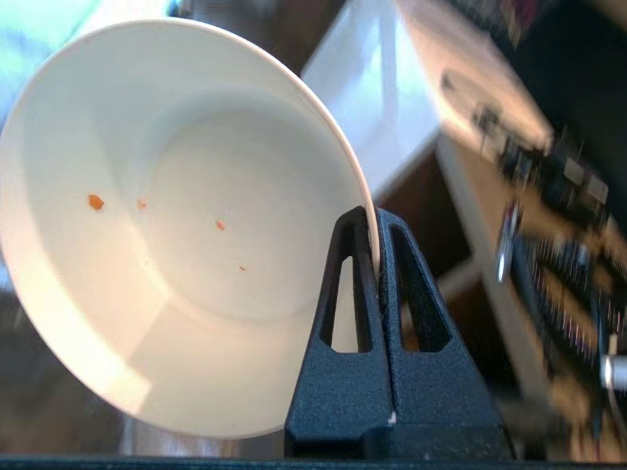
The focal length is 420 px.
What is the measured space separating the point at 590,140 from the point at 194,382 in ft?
2.71

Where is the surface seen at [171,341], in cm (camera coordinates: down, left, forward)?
(4.4, 5.8, 17.7)

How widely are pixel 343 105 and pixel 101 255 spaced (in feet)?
2.40

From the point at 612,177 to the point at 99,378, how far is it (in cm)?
80.5

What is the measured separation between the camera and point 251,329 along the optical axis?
0.18 metres

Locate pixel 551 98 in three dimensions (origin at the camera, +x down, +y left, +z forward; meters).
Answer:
(-0.283, -0.493, 0.849)

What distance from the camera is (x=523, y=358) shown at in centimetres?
30.2

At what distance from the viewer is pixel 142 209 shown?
0.575 ft

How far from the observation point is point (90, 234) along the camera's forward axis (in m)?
0.17

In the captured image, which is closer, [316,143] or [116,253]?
[316,143]

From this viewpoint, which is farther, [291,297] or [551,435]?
[551,435]

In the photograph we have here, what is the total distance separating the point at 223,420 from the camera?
0.15m

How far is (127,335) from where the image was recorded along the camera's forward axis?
0.17 meters

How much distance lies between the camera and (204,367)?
172 millimetres

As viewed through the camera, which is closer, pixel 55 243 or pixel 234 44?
pixel 234 44

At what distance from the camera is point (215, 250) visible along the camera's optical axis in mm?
179

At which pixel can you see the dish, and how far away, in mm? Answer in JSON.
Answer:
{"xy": [179, 229], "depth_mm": 178}

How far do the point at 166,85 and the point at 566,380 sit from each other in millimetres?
319
